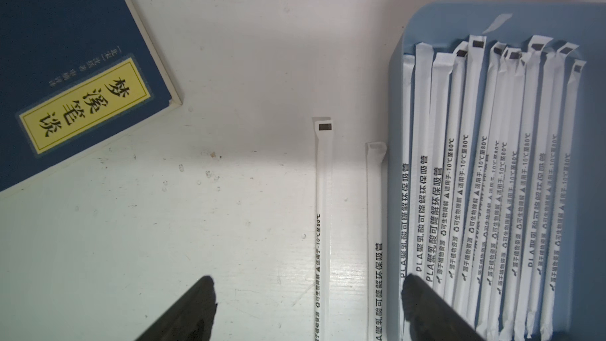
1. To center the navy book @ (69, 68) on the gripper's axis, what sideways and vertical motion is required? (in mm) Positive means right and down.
[-181, -71]
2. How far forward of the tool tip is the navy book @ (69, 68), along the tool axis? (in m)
0.113
